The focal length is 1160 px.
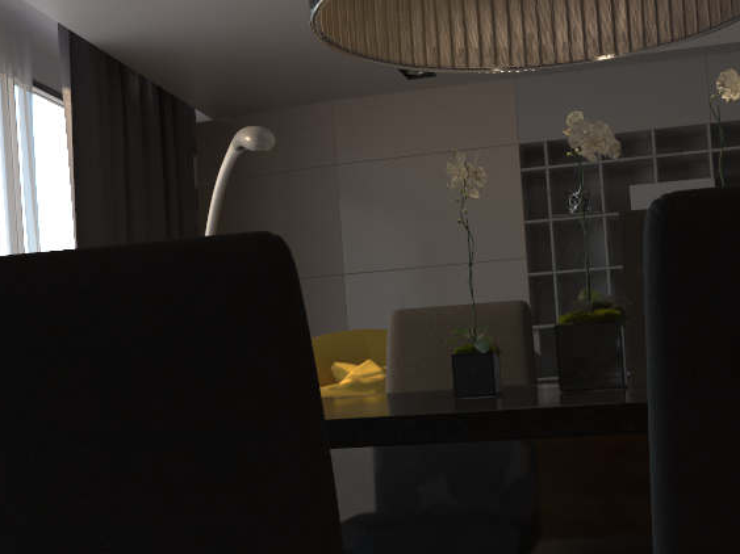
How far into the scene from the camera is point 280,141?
24.7 feet

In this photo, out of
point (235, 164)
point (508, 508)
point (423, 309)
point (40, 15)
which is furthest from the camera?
point (235, 164)

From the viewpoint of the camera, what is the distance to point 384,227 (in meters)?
7.25

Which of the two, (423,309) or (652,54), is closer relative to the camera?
(423,309)

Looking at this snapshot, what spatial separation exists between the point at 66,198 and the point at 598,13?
5.20 meters

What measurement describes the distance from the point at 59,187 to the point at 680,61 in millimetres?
3690

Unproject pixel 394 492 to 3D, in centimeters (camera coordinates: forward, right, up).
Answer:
(198, 4, -37)

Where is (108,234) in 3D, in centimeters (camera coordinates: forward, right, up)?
(606, -135, 22)

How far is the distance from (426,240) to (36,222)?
236 cm

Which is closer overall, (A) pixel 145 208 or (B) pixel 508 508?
(B) pixel 508 508

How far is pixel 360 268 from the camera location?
286 inches

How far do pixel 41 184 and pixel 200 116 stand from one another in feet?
6.39

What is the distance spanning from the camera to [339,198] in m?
7.34

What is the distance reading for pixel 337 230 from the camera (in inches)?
289

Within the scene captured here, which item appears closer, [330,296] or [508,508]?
[508,508]

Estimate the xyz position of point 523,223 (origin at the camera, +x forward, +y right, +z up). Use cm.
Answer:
(703, 94, 32)

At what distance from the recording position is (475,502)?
194 centimetres

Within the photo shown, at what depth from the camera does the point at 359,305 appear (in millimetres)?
7268

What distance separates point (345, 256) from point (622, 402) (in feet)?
19.3

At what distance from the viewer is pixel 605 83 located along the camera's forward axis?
695 cm

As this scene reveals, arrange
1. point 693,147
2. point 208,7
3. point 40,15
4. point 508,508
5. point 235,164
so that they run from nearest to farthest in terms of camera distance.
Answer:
point 508,508 < point 208,7 < point 40,15 < point 693,147 < point 235,164

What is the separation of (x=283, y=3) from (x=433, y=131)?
202 cm

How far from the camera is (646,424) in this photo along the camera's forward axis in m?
1.43
